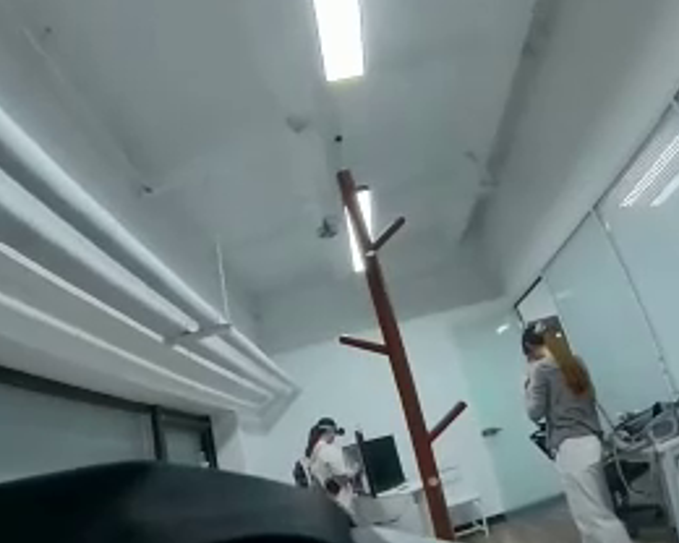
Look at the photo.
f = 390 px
Give me the range from the camera to the spot at <437, 369>. No need to be exact.
Its depth is about 15 feet.
Checking: how far is the spot at <126, 330> from my camera right now? No need to be exact.
Depth: 7 feet.
Distance of the spot at <651, 322> from the lens? No need to be exact.
It's 8 feet away.
Please report the distance between the lens and the spot at <468, 452>. No need to be exact.
Its depth is about 13 feet.
I'm trying to tell which is farther from the camera, the rack at <390, 343> or the spot at <184, 223>.
I think the spot at <184, 223>.
The spot at <429, 335>: more than 10 feet from the lens or not? Reply YES or NO.
YES
Range to the spot at <453, 437>? No need to be exact.
That's 14 feet.
